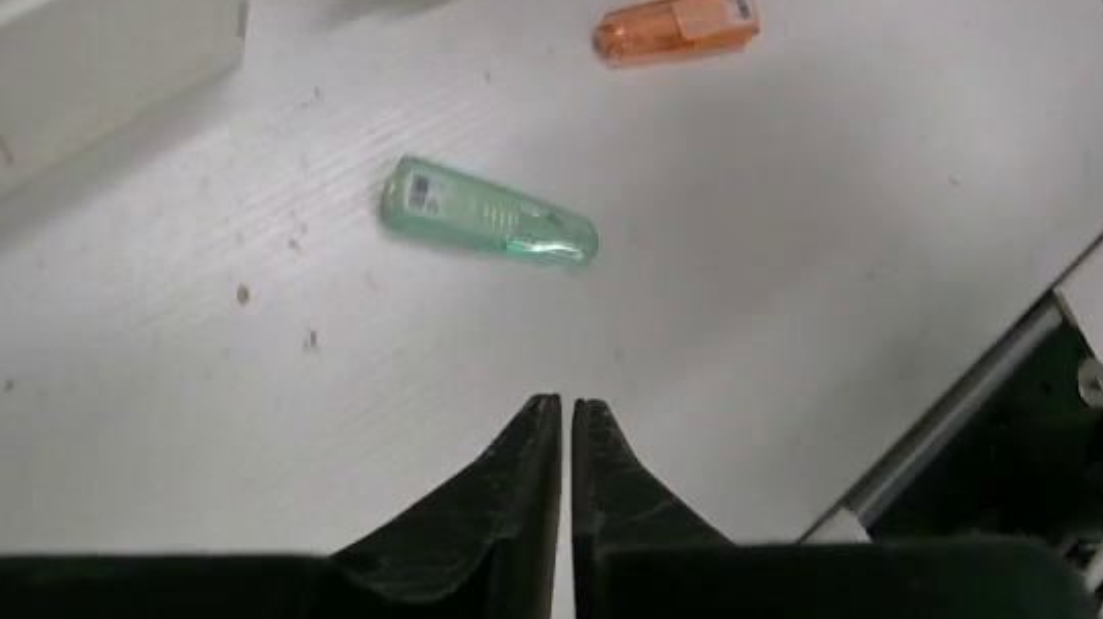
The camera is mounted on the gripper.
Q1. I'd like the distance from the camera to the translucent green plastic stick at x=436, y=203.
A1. 29 cm

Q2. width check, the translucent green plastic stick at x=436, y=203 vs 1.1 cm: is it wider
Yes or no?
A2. yes

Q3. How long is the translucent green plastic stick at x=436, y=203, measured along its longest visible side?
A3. 9 cm

